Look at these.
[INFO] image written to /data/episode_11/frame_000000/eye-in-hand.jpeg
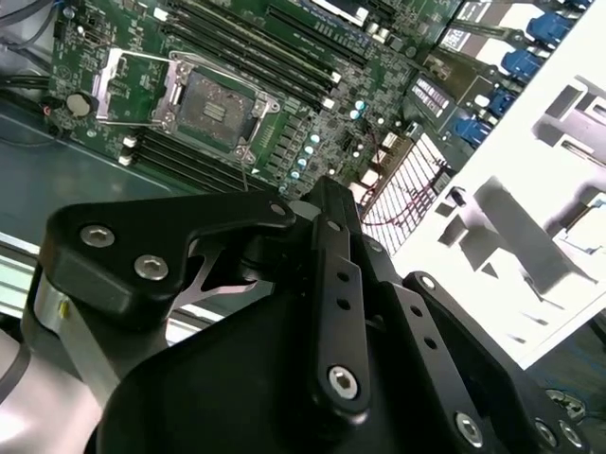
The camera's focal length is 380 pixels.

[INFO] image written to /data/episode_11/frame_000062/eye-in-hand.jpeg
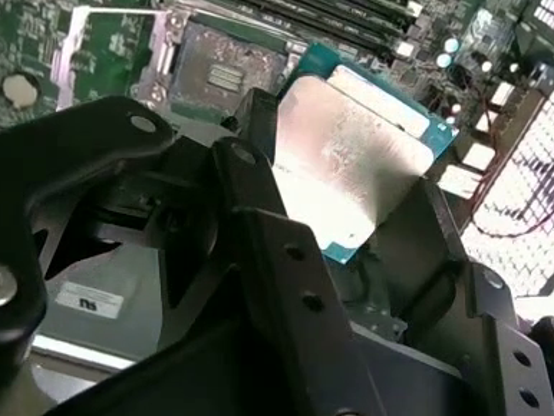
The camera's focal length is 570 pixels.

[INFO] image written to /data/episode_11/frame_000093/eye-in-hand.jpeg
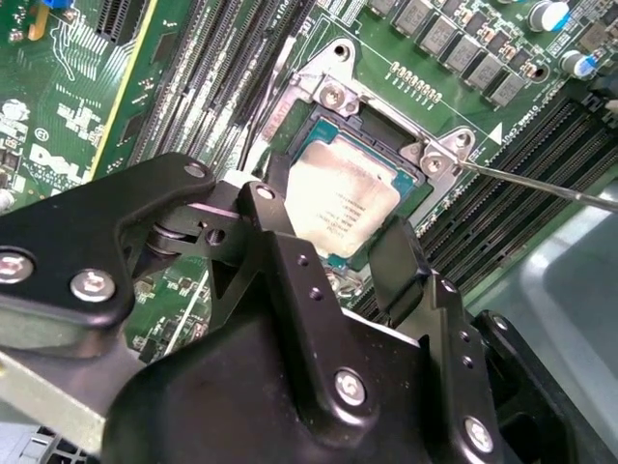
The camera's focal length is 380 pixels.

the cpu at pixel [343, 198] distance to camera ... 15 centimeters
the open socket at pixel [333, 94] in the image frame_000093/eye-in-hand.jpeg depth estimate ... 13 centimeters
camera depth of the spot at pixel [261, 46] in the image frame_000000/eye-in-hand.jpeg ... 31 centimeters
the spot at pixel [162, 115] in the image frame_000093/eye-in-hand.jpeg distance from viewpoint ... 14 centimeters
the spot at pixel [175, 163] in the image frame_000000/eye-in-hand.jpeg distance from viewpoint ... 37 centimeters
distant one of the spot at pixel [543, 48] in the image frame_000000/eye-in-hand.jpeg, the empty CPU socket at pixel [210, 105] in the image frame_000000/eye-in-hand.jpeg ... The empty CPU socket at pixel [210, 105] in the image frame_000000/eye-in-hand.jpeg
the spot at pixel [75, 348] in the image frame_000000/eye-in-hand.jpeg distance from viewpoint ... 8 centimeters
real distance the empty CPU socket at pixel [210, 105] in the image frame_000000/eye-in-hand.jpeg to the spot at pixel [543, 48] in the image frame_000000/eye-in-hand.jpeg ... 25 centimeters
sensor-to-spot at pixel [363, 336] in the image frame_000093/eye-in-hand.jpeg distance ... 9 centimeters
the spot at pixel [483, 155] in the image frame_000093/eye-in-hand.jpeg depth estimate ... 15 centimeters
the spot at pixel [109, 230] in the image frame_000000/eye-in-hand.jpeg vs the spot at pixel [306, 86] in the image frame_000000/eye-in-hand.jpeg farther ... The spot at pixel [306, 86] in the image frame_000000/eye-in-hand.jpeg
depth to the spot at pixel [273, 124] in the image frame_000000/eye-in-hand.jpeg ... 34 centimeters
